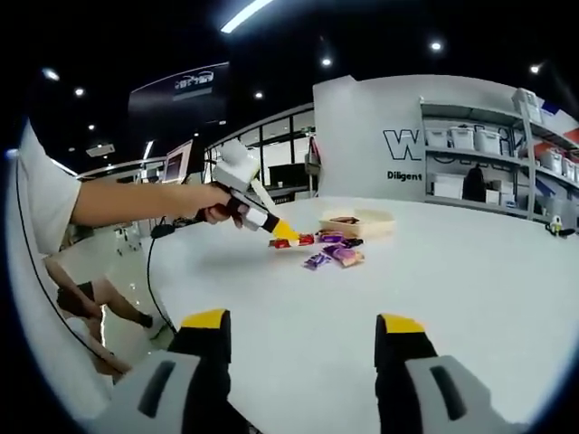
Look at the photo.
Which has more distance from the camera: the surface at (x=456, y=275) or the surface at (x=441, y=108)?
=> The surface at (x=441, y=108).
Compute the depth of the surface at (x=409, y=127) in camera coordinates. (Unit: cm) Roughly is fine. Don't use digits.
=> Two hundred three centimetres.
which of the surface at (x=372, y=112) and the surface at (x=380, y=235) does the camera see from farther away
=> The surface at (x=372, y=112).
The surface at (x=270, y=361) — depth? (Unit: cm) Roughly is fine. Don't use digits.
=> Thirteen centimetres.
What's the depth of the surface at (x=381, y=362) in this frame? (Unit: cm) Roughly is fine. Don't use digits.
=> Seven centimetres.
